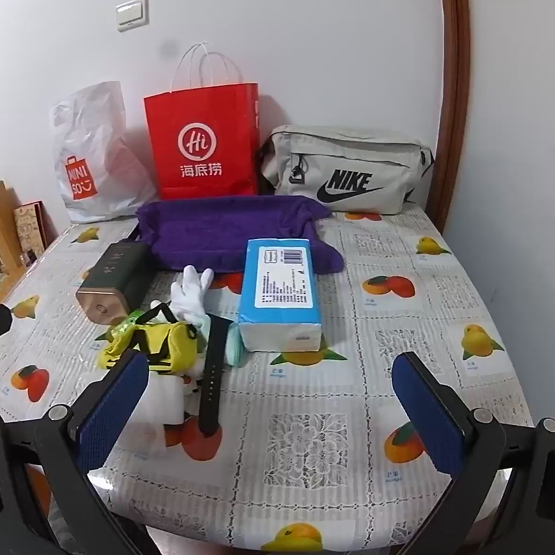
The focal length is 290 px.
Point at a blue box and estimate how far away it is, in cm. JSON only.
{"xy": [278, 307], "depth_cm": 31.2}
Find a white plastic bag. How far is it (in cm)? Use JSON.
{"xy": [103, 181], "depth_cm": 52.6}
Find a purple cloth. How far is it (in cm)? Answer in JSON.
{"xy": [203, 233], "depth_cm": 54.1}
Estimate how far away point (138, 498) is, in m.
0.185
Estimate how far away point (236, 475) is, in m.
0.215
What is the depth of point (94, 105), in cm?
43.8
